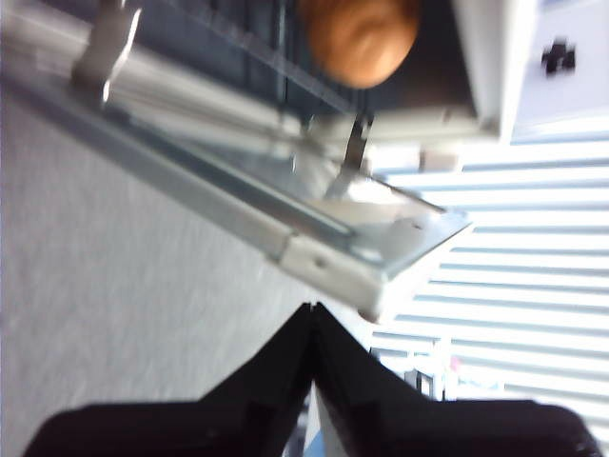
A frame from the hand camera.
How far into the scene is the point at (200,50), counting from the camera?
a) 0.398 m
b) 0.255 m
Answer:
b
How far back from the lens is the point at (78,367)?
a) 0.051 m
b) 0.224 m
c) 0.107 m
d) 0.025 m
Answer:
b
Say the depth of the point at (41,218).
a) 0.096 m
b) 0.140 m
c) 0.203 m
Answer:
c
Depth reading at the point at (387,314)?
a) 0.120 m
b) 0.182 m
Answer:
a
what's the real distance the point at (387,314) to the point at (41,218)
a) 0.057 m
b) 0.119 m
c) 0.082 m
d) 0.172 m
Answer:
d
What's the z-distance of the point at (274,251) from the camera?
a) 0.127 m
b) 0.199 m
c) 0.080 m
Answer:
a
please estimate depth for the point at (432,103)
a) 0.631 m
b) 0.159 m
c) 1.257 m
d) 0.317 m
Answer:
d
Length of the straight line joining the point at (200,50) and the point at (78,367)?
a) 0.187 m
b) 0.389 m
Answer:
a
